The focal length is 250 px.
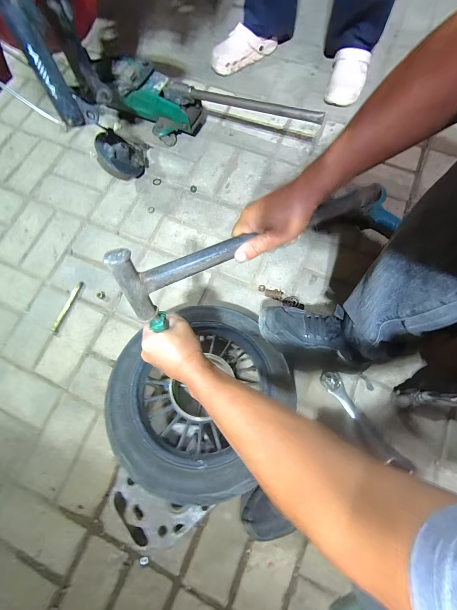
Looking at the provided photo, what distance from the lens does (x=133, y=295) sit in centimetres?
30.1

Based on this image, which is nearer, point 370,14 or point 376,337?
point 376,337

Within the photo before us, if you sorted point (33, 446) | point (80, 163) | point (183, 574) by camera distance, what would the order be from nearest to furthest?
point (183, 574) → point (33, 446) → point (80, 163)

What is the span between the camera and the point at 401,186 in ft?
2.320

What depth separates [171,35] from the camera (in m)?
0.868

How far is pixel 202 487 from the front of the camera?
1.281 feet

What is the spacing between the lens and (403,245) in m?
0.268

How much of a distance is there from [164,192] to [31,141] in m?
0.472

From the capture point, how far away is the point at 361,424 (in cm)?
53.7

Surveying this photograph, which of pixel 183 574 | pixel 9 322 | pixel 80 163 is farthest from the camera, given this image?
pixel 80 163

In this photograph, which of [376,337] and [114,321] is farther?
[114,321]

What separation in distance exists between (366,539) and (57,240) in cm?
83.5

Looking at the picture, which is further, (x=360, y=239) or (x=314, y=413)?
(x=360, y=239)

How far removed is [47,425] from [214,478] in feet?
1.370

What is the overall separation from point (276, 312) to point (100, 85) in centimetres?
63.1

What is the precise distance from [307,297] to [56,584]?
0.778m

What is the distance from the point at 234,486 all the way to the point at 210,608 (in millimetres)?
297

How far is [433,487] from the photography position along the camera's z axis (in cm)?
18.5

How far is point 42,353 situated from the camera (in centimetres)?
60.2

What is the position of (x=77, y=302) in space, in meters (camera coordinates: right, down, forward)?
(-0.383, -0.007, 0.637)

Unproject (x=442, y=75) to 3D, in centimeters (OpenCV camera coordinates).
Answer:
(20.0, -21.3, 23.4)

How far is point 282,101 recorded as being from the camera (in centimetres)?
80.3

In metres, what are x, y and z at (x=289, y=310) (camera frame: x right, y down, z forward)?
(0.128, 0.011, 0.527)
